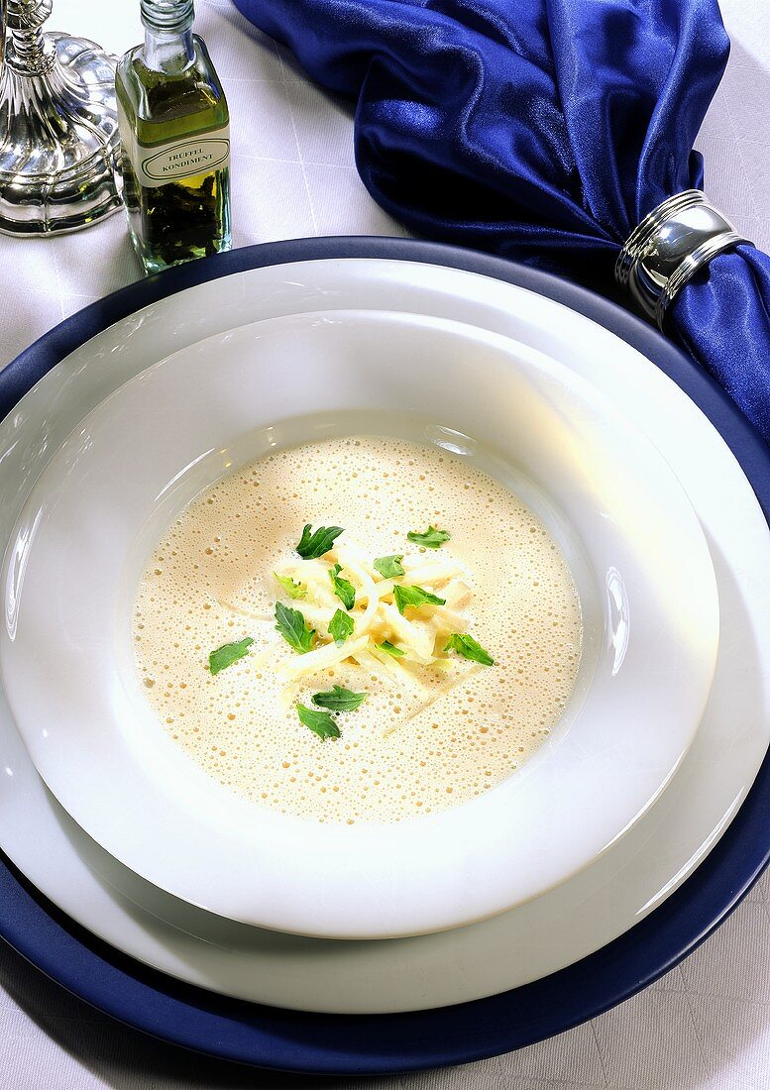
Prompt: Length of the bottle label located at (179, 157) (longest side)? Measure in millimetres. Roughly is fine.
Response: around 36 mm

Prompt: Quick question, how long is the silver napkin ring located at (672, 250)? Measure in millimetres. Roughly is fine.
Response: around 46 mm

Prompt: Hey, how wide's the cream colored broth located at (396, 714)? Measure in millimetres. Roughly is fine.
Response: around 146 mm

